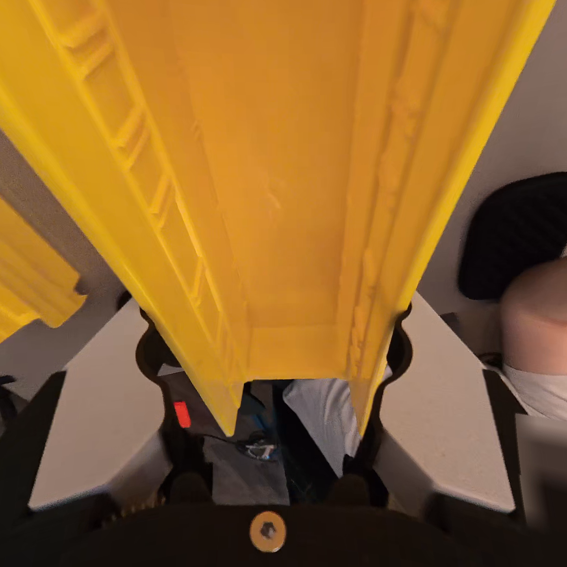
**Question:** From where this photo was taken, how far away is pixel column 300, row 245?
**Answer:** Roughly 222 mm from the viewpoint.

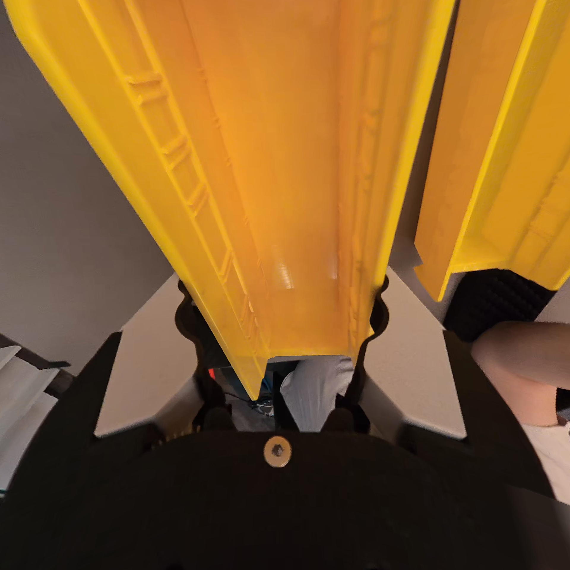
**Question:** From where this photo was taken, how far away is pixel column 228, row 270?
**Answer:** Roughly 170 mm from the viewpoint.

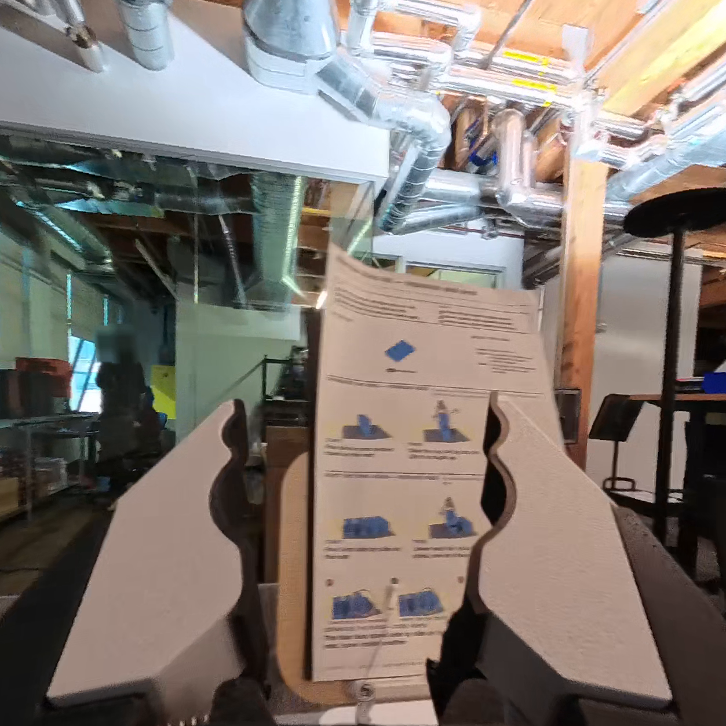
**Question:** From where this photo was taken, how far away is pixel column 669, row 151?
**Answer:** Roughly 2904 mm from the viewpoint.

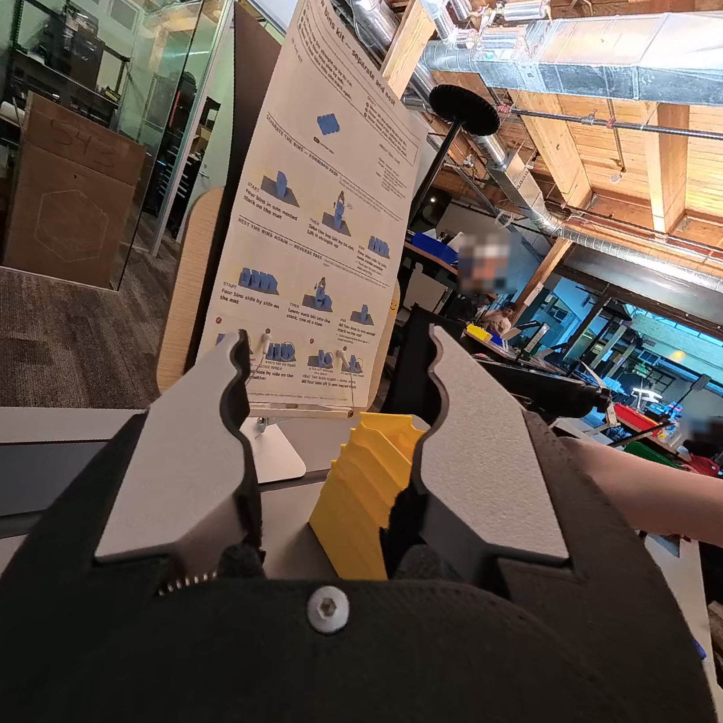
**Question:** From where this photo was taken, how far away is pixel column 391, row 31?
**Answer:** Roughly 2775 mm from the viewpoint.

